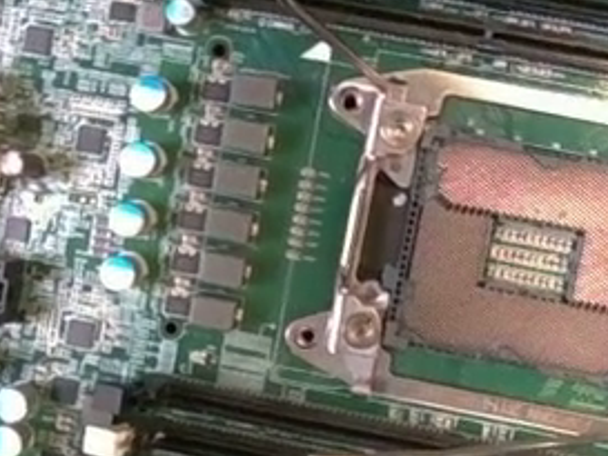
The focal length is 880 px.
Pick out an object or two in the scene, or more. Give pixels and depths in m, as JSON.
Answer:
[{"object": "bare CPU socket", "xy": [531, 256], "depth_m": 0.200}]

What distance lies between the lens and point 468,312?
0.201 metres

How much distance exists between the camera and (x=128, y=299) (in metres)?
0.212

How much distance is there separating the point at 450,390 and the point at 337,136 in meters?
0.065

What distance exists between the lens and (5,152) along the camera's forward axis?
0.666ft

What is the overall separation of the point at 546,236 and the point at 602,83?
37 mm

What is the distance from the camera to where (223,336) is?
0.210 metres

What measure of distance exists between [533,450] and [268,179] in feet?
0.292

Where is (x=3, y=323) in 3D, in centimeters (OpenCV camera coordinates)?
(-7.1, 2.3, 20.9)

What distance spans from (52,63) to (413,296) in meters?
0.102

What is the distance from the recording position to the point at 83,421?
0.695 ft

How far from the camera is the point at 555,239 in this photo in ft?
0.655

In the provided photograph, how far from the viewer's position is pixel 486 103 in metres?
0.201

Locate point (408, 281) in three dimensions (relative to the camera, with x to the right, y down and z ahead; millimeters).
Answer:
(24, 13, 202)

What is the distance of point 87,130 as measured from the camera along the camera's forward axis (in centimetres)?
21.2
